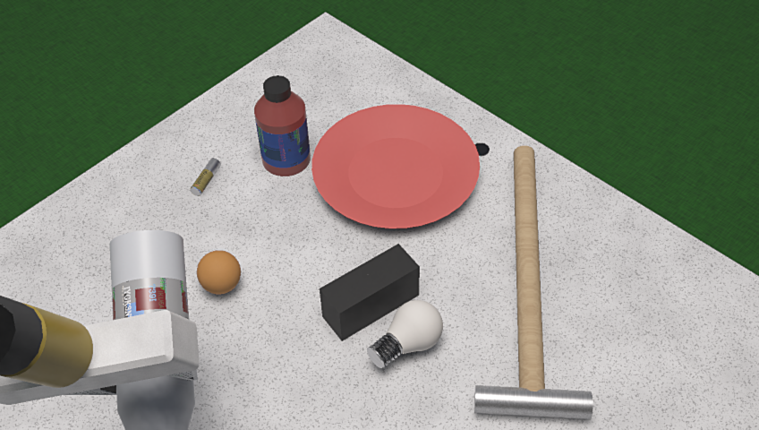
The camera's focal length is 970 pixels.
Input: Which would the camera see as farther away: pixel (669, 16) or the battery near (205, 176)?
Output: Pixel (669, 16).
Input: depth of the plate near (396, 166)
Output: Approximately 113.7 cm.
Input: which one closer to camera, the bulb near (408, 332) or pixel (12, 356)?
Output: Pixel (12, 356).
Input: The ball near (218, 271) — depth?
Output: Approximately 99.7 cm.
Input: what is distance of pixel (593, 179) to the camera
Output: Approximately 112.4 cm.
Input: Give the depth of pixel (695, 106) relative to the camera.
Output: Approximately 211.8 cm.
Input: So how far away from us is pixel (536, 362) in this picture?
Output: Approximately 94.2 cm.
